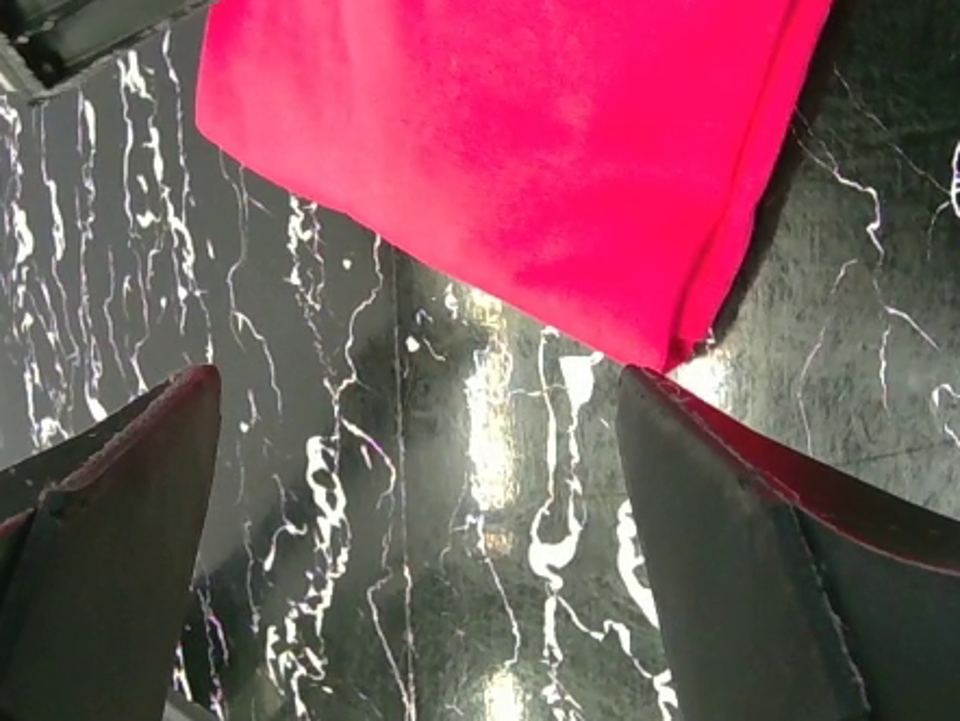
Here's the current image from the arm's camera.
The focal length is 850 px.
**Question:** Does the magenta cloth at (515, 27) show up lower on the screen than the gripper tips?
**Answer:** No

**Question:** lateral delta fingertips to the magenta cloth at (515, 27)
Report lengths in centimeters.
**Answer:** Right 3.1cm

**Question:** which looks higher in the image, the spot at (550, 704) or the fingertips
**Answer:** The fingertips

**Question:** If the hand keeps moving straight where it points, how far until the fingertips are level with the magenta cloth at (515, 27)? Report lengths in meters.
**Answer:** Roughly 0.149m

